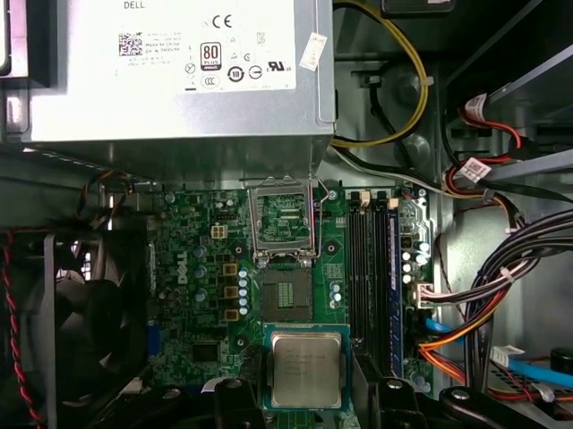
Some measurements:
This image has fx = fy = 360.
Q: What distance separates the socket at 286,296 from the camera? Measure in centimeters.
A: 28.6 centimeters
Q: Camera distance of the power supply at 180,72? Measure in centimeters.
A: 14.8 centimeters
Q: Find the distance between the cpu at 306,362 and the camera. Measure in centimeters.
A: 14.9 centimeters
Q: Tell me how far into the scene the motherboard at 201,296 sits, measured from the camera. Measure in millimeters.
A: 281 millimeters
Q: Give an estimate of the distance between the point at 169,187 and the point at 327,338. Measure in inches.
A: 8.0 inches
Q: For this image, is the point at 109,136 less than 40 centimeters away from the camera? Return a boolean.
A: true
